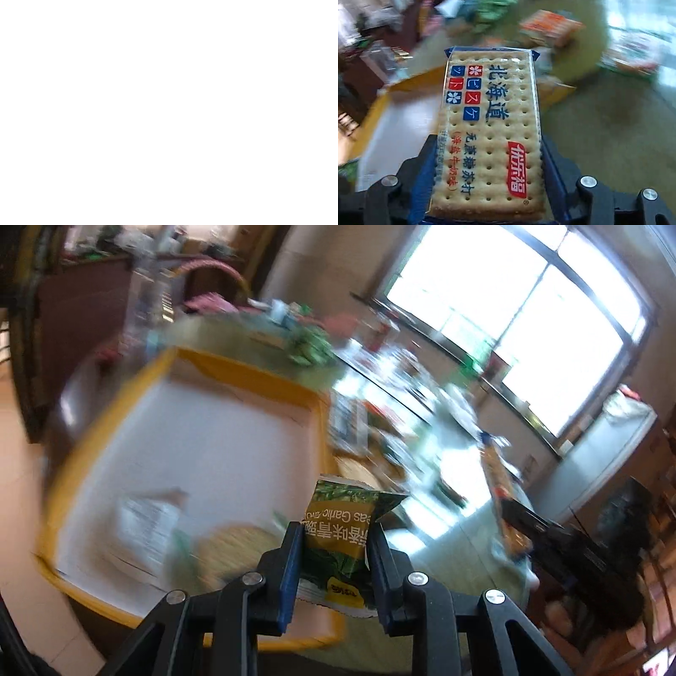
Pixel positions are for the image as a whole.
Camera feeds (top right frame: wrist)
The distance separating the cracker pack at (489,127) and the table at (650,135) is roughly 0.21 m.
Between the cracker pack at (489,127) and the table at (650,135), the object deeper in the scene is the table.
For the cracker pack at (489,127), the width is 0.05 m.
